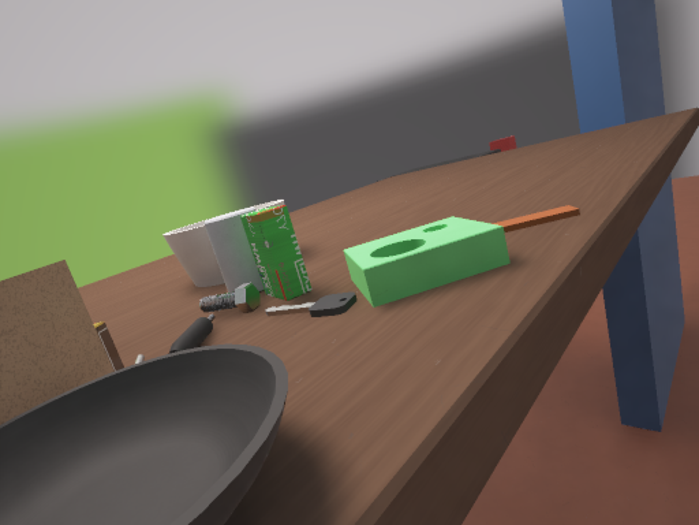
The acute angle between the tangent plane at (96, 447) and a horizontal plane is 37°.
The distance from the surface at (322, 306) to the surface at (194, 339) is 6.4 centimetres.
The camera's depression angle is 13°.
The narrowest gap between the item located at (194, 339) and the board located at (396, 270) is 8.1 centimetres.
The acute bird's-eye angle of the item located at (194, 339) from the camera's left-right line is 89°.
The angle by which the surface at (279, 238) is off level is 90°.
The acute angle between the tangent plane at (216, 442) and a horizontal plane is 17°.
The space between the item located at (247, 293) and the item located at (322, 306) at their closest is 1.7 centimetres.
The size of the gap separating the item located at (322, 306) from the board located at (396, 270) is 0.4 centimetres.
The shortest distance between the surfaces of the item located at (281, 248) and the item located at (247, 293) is 0.8 centimetres.
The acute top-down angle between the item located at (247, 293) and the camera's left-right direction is 19°.
